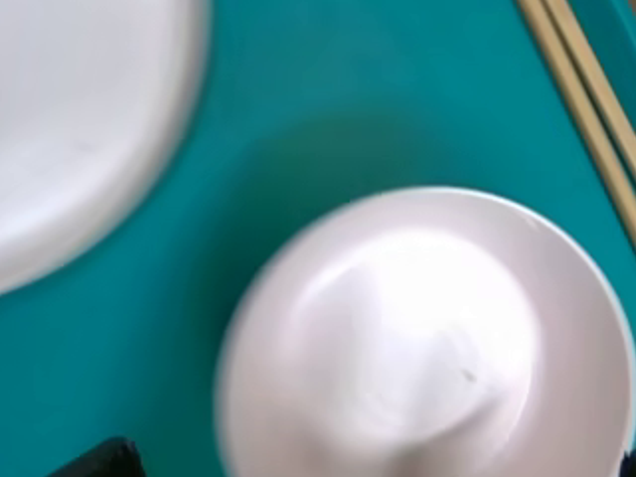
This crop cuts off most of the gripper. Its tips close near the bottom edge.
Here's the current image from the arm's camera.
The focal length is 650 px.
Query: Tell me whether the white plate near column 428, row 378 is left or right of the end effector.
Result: Right.
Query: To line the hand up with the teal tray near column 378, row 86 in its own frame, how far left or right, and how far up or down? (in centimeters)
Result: Left 0.1 cm, then up 2.3 cm.
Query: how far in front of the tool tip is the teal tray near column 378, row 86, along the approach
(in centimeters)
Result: 15.3 cm.
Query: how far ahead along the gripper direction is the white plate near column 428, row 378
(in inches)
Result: 4.0 in.
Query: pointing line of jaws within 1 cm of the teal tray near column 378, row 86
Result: No.
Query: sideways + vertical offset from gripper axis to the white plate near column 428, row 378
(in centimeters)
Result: Right 1.5 cm, then down 6.1 cm.
